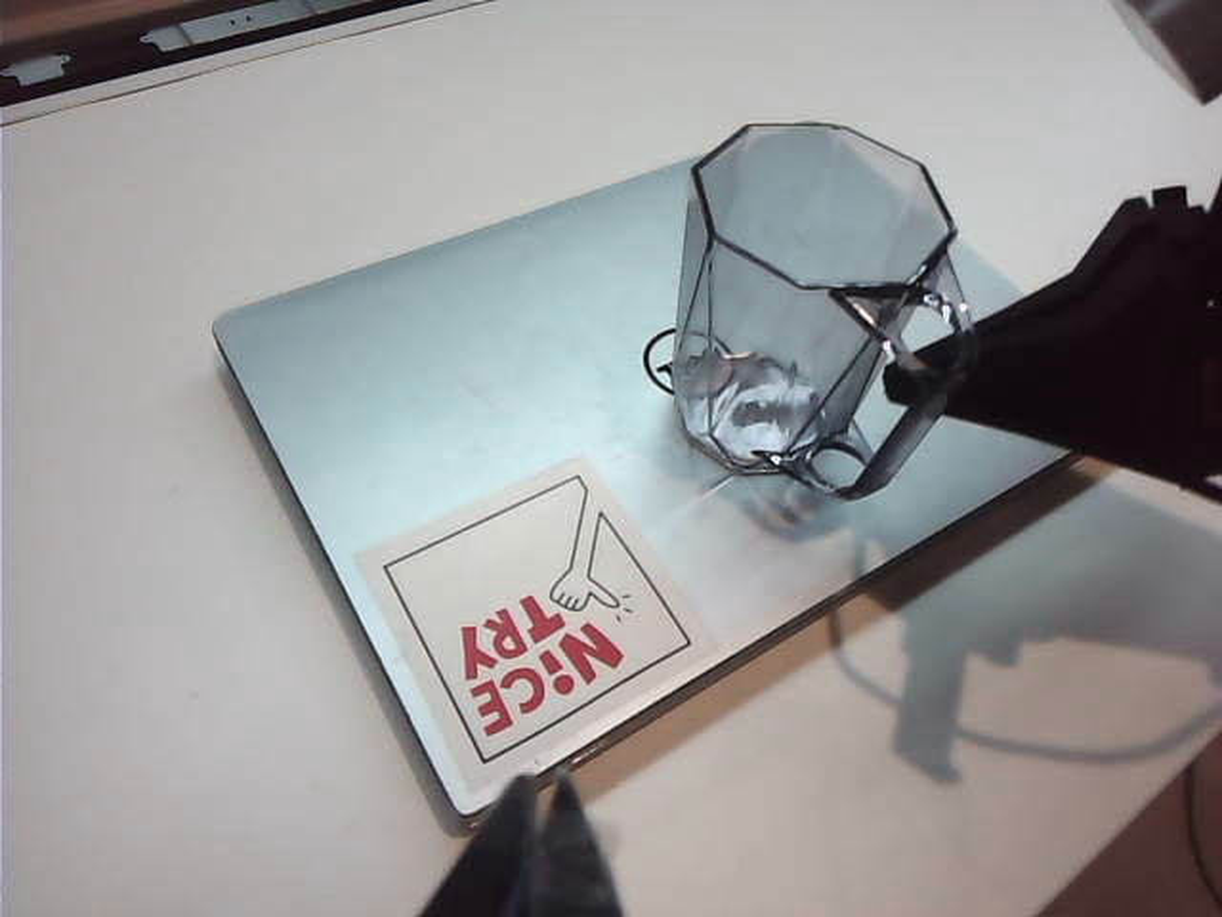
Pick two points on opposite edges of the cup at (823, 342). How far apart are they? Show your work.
Physical size ~ 12.7 cm
Edges: (809, 486), (846, 129)
Size in the image = sqrt((846 - 809)**2 + (486 - 129)**2) = 359 px
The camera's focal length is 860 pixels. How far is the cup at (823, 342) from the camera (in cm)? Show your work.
Distance from the camera = focal length * physical size / size in the image = 860 * 12.7 / 359 = 30.4 cm
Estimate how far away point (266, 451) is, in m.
0.341
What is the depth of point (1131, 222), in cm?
25.0
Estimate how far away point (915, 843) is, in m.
0.277
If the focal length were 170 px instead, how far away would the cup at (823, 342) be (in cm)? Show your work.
Distance from the camera = focal length * physical size / size in the image = 170 * 12.7 / 359 = 6.0 cm
